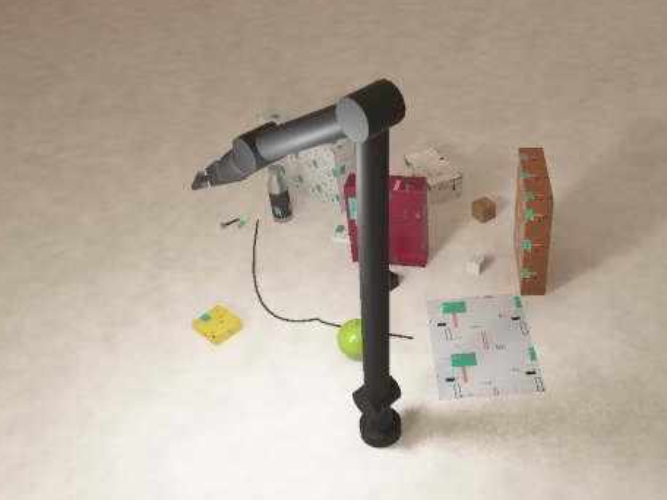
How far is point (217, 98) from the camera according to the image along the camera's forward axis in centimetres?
259.9

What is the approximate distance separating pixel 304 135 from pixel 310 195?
1.003 metres

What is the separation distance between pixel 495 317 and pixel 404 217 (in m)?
0.306

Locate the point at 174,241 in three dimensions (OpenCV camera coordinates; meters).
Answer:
(-0.402, -0.019, 1.950)

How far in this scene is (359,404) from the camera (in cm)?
131.4

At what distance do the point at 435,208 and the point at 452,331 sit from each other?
0.469 metres

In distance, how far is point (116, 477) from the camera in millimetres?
1374

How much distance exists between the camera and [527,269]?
1590 millimetres

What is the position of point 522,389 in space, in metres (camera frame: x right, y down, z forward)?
(0.371, 0.273, 1.420)

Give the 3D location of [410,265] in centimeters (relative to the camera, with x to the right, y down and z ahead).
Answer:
(18.3, 3.7, 176.2)

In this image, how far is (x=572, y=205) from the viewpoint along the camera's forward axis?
1.891m

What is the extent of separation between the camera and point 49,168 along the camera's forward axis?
2322mm

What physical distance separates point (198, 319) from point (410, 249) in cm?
50.4

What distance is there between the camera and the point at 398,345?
5.109 ft

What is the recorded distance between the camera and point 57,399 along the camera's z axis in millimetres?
1549

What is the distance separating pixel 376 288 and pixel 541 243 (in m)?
0.575

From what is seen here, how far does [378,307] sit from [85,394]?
73.3 cm

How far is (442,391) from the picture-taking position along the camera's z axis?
1.442 meters
